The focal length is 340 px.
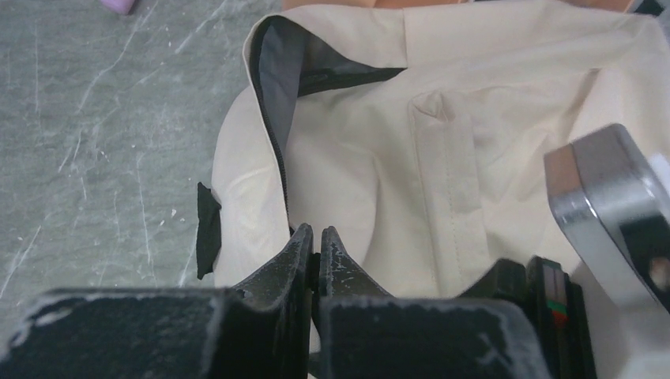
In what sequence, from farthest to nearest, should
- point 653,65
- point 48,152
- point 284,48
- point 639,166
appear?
1. point 48,152
2. point 653,65
3. point 284,48
4. point 639,166

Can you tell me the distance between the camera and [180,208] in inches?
12.05

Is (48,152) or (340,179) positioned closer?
(340,179)

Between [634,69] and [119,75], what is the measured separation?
42.9 cm

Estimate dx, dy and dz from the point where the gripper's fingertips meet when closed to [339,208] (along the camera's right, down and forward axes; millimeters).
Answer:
(10, -5, 106)

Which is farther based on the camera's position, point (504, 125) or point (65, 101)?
point (65, 101)

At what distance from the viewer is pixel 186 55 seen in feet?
1.067

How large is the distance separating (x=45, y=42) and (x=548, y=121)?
44.6 centimetres

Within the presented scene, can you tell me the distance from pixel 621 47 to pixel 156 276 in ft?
1.371

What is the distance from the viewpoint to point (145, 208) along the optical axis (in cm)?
30.2

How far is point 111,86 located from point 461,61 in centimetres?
31.1

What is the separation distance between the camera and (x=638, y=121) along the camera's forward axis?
241 millimetres

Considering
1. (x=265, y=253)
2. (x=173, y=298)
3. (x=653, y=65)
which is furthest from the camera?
(x=653, y=65)

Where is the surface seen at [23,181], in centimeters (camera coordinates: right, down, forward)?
(-27.0, -0.8, 29.3)

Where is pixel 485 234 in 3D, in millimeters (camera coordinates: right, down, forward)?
(111, 32, 249)

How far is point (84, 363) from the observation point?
0.030 meters

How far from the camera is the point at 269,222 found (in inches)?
7.09

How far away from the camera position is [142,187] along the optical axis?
0.999 feet

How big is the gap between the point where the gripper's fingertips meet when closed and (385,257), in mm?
125

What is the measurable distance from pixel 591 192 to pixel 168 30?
1.195 ft

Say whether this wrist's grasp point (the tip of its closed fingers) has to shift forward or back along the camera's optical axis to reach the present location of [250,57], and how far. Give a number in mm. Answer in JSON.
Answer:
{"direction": "forward", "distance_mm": 50}

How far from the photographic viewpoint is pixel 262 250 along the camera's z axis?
7.07 inches

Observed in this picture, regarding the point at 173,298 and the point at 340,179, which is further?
the point at 340,179

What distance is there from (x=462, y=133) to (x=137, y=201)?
0.926 ft

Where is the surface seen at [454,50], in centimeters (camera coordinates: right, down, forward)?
(9.7, -11.4, 27.4)

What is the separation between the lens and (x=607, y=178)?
0.085 meters

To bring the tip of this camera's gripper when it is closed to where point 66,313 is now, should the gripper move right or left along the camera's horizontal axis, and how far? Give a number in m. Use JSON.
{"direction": "left", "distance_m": 0.020}
